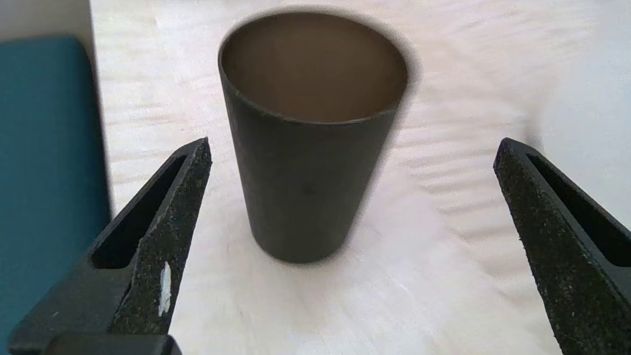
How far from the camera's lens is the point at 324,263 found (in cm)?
21.8

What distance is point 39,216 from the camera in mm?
547

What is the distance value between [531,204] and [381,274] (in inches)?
4.99

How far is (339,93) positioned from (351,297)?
106 mm

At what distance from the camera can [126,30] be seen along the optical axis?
354 millimetres

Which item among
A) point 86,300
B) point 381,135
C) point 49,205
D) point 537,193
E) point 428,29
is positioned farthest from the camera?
point 49,205

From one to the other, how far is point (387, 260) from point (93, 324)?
0.578 feet

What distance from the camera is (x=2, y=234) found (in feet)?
1.721

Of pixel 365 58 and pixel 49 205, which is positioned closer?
pixel 365 58

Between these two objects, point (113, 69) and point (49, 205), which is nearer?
point (113, 69)

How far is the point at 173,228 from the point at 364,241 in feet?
0.493

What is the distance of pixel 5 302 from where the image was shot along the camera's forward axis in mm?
468

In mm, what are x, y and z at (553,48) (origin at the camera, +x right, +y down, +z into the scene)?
(241, -131, 392)

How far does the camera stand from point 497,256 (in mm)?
229

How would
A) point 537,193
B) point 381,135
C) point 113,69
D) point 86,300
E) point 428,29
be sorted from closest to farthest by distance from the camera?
point 86,300, point 537,193, point 381,135, point 113,69, point 428,29

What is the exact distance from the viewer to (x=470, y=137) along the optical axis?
0.296 meters

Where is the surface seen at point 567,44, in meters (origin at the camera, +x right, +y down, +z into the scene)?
(0.262, -0.139, 0.402)

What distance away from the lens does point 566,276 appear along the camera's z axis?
8.6 centimetres

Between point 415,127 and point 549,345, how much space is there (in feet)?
0.538

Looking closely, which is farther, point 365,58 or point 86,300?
point 365,58

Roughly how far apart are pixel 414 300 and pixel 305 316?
58 millimetres

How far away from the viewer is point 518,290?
0.217 meters

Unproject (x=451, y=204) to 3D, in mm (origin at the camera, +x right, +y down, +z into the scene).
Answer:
(88, 17, 252)
